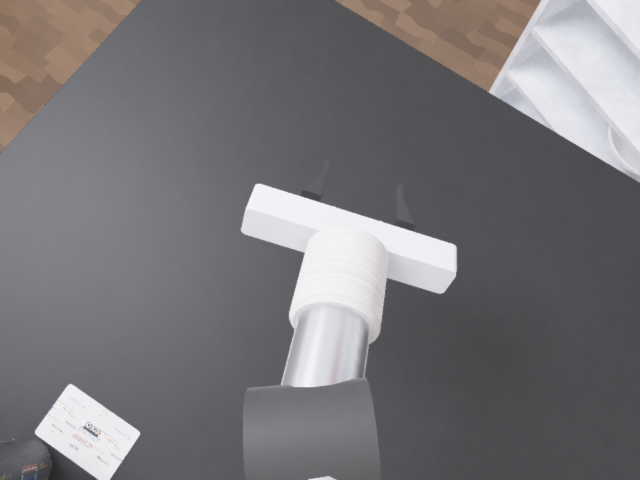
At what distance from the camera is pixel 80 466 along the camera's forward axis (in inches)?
20.29

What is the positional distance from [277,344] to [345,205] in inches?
6.31

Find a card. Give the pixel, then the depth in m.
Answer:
(87,433), 0.523 m

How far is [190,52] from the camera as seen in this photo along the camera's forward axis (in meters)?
0.631

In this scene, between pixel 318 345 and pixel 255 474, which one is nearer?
pixel 255 474

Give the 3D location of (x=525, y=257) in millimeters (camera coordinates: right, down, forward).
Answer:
(212, 18, 570)

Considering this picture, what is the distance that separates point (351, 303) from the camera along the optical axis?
1.015 feet

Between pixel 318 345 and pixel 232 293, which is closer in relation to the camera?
pixel 318 345

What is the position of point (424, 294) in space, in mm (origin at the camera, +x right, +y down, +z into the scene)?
(106, 55, 559)

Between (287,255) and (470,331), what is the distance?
0.199m

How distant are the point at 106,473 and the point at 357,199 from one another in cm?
36.0

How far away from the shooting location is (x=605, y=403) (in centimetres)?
53.2

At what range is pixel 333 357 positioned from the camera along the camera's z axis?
28.9 centimetres

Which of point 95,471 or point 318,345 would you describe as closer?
point 318,345

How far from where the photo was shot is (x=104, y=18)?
1446mm

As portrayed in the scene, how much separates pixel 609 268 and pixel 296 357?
41.3 centimetres

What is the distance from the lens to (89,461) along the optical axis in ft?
1.695

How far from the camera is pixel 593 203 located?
0.585m
